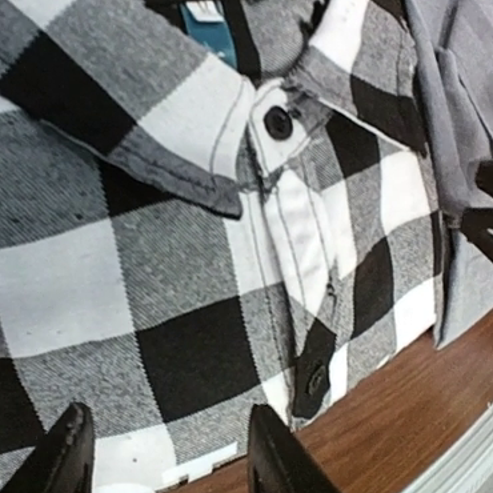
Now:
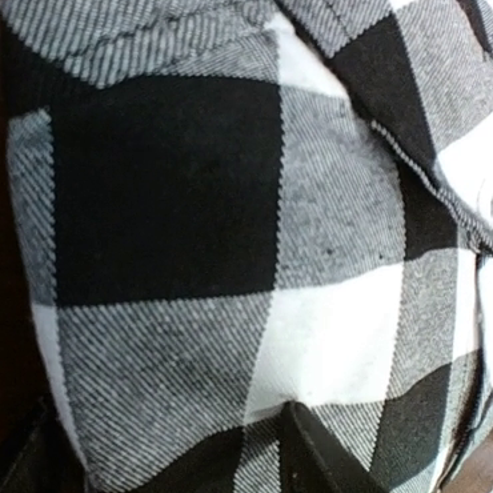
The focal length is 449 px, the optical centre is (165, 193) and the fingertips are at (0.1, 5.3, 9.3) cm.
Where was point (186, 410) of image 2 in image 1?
out of view
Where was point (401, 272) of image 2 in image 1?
[110, 225]
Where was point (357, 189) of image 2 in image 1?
[35, 172]
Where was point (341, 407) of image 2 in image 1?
[98, 342]
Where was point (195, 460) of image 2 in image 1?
out of view
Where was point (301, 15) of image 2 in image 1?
out of view
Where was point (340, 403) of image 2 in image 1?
[96, 339]
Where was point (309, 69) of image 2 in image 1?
out of view
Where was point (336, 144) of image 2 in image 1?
[7, 145]
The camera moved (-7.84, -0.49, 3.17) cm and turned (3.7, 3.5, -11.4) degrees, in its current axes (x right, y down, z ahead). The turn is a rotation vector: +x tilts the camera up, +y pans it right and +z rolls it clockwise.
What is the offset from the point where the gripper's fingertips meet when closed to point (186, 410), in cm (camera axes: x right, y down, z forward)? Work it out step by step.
Same point in image 1: out of view, so can't triangulate
Depth by eye ≈ 7.4 cm
Right of the camera ≈ 0.4 cm
Down from the camera ≈ 3.9 cm
From the fingertips = (right, down, depth) - fingertips = (0.4, 3.9, 7.4) - (0.1, 5.3, 9.3) = (0.3, -1.4, -1.9) cm
Between the fingers? no
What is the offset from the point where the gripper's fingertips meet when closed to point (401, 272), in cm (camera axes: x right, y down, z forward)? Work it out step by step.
Same point in image 1: (110, 225)
Lens distortion: too large to triangulate
Depth by eye ≈ 9.2 cm
Right of the camera ≈ 5.4 cm
Down from the camera ≈ 1.8 cm
From the fingertips = (right, down, depth) - fingertips = (5.4, 1.8, 9.2) - (0.1, 5.3, 9.3) = (5.3, -3.5, -0.1) cm
Between the fingers? no
